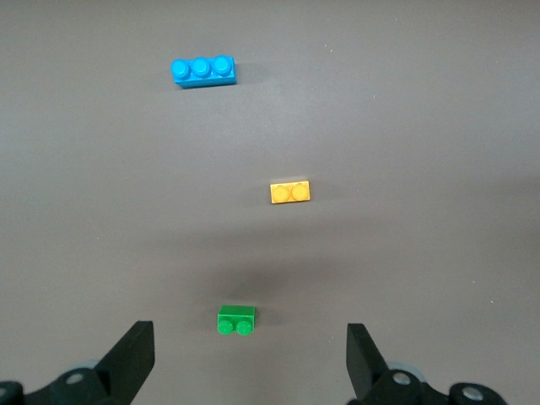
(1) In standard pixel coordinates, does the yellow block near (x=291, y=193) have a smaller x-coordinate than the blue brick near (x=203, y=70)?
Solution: No
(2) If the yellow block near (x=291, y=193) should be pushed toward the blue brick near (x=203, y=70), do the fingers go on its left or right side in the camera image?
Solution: Right
